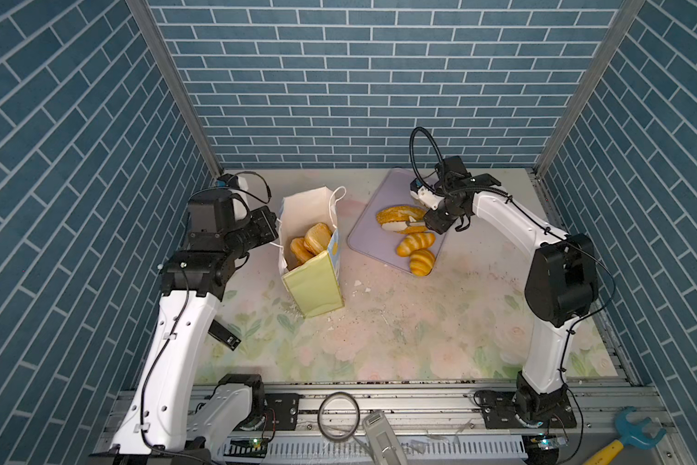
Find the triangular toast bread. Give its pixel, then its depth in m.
(316, 240), 0.823 m
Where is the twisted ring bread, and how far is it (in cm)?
(299, 253), 83.4 cm
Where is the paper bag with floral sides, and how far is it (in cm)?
(308, 229), 85.0 cm
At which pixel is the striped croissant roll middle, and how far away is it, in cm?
(409, 243), 100.3 cm
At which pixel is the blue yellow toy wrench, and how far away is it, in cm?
(635, 433), 70.5 cm
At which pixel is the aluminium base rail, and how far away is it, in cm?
(429, 423), 74.0 cm
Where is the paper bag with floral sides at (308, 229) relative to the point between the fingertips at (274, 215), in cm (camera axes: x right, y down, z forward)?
5.6, 4.1, 11.0
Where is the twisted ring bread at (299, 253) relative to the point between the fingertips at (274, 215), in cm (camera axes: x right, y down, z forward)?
3.7, 9.7, 9.4
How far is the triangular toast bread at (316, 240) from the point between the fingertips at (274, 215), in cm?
13.3
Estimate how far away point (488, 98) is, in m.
1.062
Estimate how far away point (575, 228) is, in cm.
108.6
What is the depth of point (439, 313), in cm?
90.5
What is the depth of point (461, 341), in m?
0.854
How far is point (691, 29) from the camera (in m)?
0.697
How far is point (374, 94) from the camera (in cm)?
104.8
